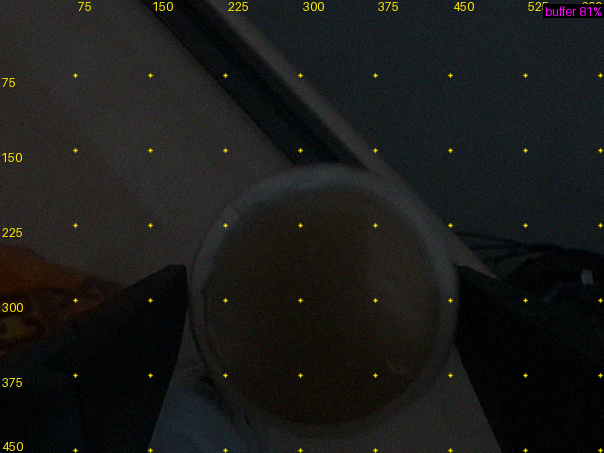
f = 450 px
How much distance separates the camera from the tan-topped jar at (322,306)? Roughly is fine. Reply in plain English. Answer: About 10 cm.
